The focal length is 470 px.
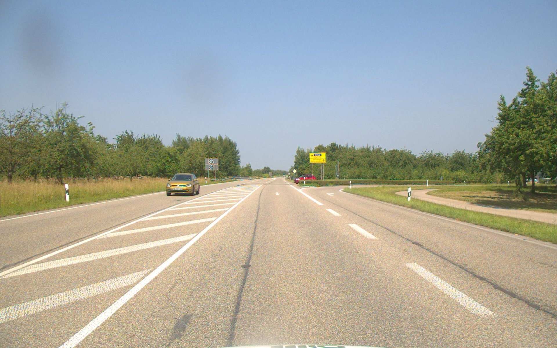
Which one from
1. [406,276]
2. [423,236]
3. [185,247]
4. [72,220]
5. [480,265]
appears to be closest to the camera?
[406,276]

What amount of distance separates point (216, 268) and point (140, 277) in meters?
1.18

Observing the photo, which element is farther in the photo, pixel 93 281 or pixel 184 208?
pixel 184 208

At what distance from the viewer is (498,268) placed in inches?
303

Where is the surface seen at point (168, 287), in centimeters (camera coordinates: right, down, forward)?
(-151, 147, 619)

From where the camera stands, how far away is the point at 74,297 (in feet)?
18.9

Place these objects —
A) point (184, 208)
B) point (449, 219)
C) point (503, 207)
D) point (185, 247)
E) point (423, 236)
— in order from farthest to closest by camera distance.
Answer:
point (503, 207)
point (184, 208)
point (449, 219)
point (423, 236)
point (185, 247)

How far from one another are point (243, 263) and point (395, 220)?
338 inches

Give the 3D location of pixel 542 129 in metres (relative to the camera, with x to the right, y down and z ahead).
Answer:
(14.04, -2.16, 25.30)

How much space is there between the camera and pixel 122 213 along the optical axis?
56.5 ft

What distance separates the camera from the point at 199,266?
7606 mm

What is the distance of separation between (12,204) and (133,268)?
1549cm

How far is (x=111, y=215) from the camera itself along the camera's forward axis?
16.3 meters

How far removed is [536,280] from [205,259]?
523 cm

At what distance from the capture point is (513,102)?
93.1ft

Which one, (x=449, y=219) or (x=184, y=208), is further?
(x=184, y=208)

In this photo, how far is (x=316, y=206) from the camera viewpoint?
21.9 metres

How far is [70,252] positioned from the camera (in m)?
8.78

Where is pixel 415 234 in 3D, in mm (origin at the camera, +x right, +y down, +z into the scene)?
(3366, 1531, 11865)

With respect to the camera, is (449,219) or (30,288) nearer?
(30,288)

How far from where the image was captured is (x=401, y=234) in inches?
469

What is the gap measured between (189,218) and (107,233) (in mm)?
3931

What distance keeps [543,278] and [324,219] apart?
8.93 metres
